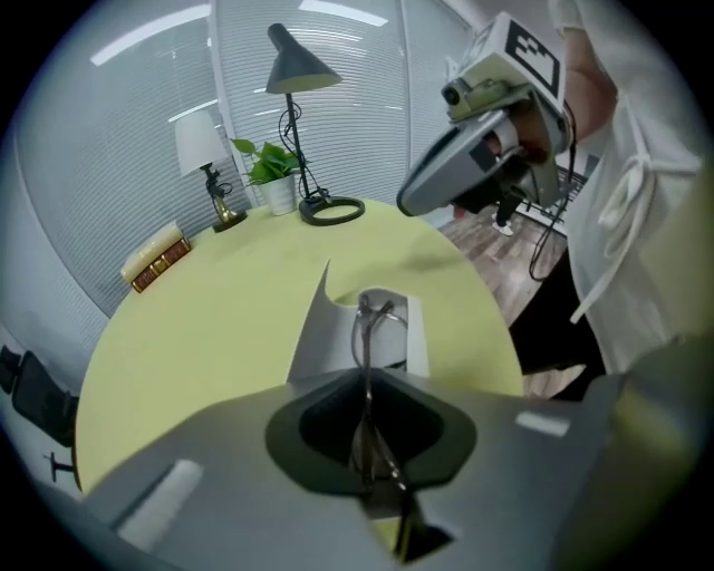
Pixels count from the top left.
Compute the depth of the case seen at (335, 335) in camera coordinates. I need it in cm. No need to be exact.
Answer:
Somewhere near 15 centimeters.
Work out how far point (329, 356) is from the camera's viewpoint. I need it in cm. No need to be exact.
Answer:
It's 14 centimeters away.
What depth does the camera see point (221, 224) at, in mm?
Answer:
Approximately 441 millimeters.
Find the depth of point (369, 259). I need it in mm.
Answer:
Depth: 235 millimeters.
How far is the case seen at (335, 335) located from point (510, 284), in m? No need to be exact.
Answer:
roughly 1.65 meters
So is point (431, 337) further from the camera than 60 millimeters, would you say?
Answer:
Yes
